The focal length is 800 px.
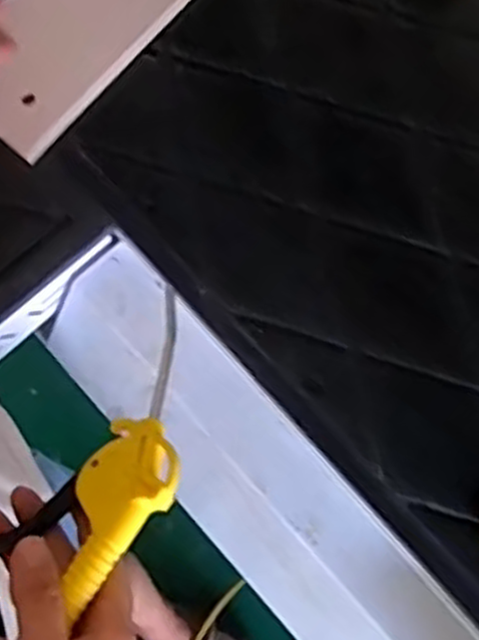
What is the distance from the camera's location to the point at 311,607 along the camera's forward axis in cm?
66.0

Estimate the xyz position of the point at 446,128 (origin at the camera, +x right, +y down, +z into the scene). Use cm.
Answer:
(15.9, -14.8, 63.4)

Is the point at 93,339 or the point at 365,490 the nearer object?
the point at 365,490

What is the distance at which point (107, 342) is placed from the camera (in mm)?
688

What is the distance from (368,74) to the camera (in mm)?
631

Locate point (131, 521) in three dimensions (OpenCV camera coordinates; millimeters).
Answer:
(-56, 103, 409)

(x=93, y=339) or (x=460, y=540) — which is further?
(x=93, y=339)

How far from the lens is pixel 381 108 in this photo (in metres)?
0.63

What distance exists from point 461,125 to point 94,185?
0.29m

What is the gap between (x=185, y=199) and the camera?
59.6 cm

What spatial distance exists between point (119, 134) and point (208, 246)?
11.0 cm

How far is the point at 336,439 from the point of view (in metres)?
0.58

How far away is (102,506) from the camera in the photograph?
41.7 cm

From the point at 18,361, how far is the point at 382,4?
37.13 inches

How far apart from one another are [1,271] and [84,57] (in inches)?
6.83

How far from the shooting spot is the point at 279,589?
0.67 metres

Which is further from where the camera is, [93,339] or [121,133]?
[93,339]

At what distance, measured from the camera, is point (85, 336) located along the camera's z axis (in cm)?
68.5

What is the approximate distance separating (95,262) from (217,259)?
10.1 centimetres

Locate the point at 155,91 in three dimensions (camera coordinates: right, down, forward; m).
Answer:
(-0.065, -0.176, 0.611)

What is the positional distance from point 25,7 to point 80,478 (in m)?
0.37
